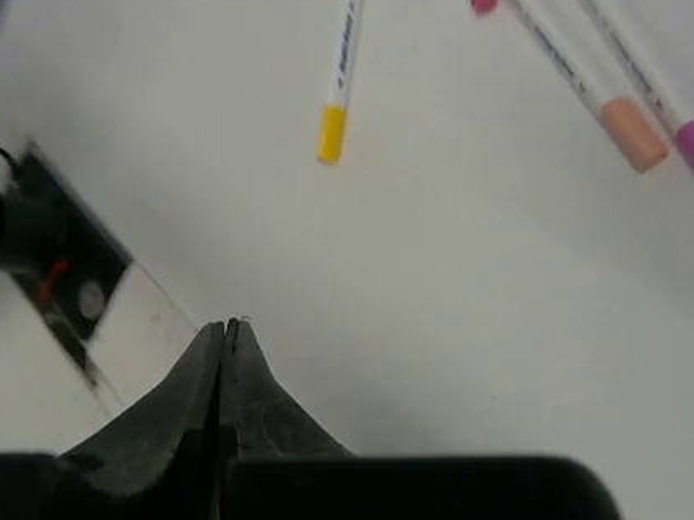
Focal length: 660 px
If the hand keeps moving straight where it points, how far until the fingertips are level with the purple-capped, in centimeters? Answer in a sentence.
The remaining forward travel before the fingers are even with the purple-capped is 13.5 cm.
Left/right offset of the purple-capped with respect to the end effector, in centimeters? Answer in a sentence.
Relative to the jaws, the side-to-side position of the purple-capped is 16.6 cm right.
